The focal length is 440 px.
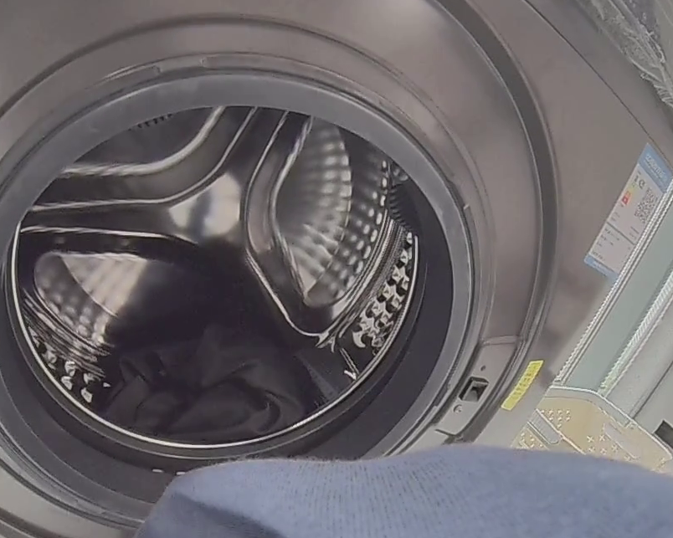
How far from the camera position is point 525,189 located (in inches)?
10.85

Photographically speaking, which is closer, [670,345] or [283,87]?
[283,87]

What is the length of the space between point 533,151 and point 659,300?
6.566 feet

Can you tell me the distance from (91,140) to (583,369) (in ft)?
7.103

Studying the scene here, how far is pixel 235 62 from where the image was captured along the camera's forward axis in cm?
18.9

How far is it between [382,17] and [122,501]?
1.130 feet

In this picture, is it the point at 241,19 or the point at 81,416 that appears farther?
the point at 81,416

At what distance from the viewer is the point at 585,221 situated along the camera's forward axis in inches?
12.00

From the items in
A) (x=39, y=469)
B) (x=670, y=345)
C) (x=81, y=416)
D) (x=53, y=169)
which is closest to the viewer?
(x=53, y=169)

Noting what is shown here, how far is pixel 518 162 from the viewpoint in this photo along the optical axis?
265 millimetres

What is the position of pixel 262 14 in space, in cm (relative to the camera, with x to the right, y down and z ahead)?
(-3.6, -11.7, 18.7)

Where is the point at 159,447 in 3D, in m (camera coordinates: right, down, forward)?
(-0.151, 0.145, 0.335)

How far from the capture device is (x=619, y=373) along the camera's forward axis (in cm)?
181.6

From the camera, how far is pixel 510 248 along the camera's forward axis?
29.4cm

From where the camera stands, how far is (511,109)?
0.807 ft

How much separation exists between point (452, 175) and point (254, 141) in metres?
0.294

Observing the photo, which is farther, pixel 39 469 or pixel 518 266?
pixel 518 266

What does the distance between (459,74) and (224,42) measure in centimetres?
12.6

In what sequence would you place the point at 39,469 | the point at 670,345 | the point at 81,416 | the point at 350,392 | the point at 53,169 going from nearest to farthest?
the point at 53,169 < the point at 39,469 < the point at 81,416 < the point at 350,392 < the point at 670,345

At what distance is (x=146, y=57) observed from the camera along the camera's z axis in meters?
0.179

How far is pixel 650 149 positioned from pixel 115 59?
14.66 inches

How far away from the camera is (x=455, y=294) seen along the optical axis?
0.291 m

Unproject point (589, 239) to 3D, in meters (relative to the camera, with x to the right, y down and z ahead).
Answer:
(0.202, -0.027, 0.316)
